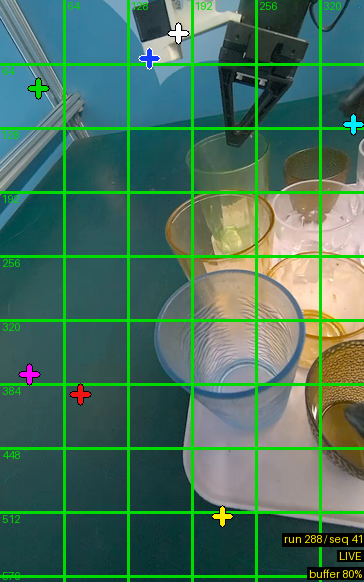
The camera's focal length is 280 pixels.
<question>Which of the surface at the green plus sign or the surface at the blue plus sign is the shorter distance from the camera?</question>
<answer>the surface at the blue plus sign</answer>
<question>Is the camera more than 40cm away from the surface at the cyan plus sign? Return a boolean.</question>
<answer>true</answer>
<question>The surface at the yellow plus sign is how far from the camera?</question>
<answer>about 23.4cm</answer>
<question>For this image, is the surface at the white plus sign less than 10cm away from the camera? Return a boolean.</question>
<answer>false</answer>
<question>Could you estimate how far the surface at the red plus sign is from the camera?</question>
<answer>about 32.1cm</answer>
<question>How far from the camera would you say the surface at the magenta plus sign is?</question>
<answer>about 35.2cm</answer>
